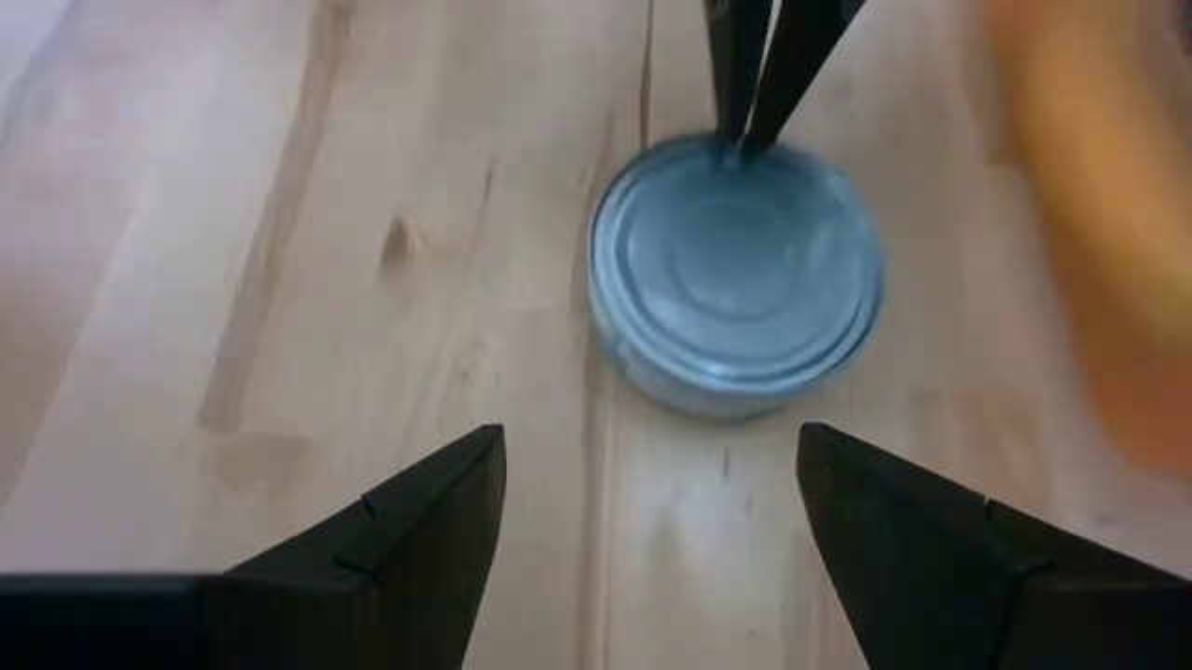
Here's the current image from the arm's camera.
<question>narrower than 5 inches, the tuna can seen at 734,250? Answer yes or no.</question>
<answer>Yes</answer>
